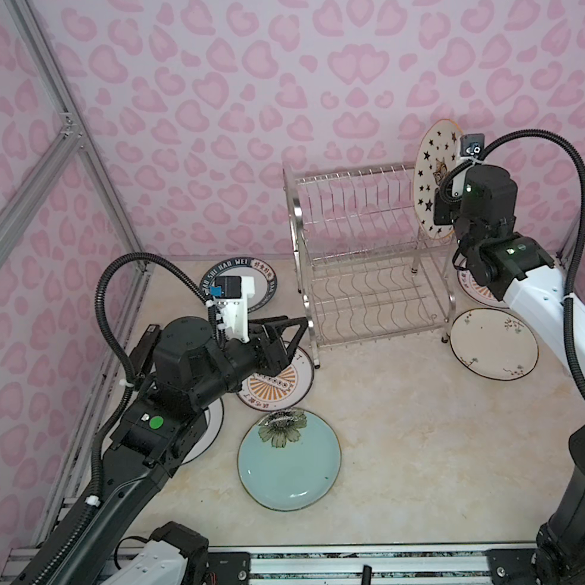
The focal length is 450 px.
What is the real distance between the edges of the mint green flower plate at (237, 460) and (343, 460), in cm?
20.6
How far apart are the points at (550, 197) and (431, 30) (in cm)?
52.9
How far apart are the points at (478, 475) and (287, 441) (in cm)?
37.7
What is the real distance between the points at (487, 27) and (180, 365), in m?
0.820
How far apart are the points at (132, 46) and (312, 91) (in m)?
0.355
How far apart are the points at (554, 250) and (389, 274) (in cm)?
50.7
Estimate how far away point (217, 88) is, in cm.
92.1
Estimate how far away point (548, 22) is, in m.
0.832
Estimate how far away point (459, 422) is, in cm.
93.0
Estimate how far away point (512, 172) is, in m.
1.071
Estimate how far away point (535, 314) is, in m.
0.549
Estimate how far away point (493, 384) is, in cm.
98.4
